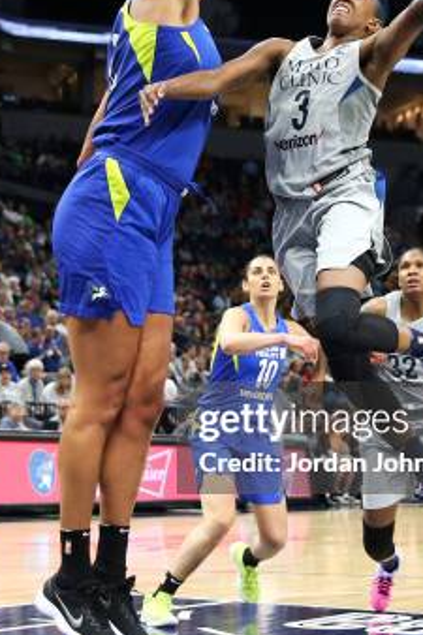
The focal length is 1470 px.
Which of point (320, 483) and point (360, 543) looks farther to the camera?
point (320, 483)

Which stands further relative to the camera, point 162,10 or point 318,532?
point 318,532

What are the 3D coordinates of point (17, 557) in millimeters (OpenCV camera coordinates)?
(-1577, 1952, 12159)

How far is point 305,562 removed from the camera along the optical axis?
490 inches

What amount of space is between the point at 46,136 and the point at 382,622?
87.7ft

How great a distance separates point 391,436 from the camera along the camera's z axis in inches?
290

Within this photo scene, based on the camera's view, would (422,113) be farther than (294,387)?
Yes

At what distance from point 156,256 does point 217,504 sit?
3.76 m

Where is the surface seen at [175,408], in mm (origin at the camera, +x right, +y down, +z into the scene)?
(-447, 1142, 18544)

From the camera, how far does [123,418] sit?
494cm

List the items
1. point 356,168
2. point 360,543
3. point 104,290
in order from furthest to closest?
point 360,543 → point 356,168 → point 104,290

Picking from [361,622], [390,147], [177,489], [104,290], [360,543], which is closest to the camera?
[104,290]

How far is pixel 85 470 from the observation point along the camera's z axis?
4.82 m

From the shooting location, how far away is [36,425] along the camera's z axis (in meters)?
16.4

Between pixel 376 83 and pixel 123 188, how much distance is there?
5.34 ft

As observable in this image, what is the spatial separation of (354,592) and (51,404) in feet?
22.9

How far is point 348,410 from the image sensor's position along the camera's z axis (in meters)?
19.2

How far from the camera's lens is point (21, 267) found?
912 inches

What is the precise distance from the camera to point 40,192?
30137 millimetres

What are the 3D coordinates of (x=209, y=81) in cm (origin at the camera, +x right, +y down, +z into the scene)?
(-1, -79, 486)

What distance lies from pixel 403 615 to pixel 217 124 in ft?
92.6

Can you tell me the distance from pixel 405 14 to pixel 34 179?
2546cm

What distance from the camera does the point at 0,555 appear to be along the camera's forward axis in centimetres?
1230
